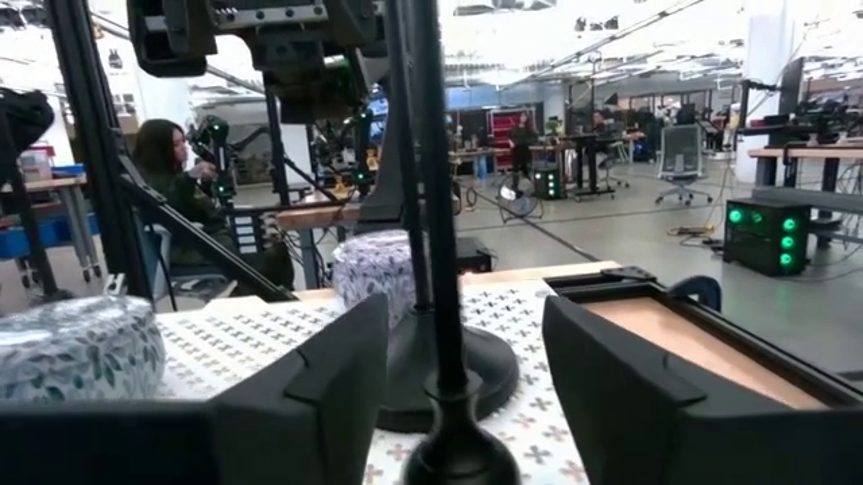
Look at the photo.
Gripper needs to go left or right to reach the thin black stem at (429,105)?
Left.
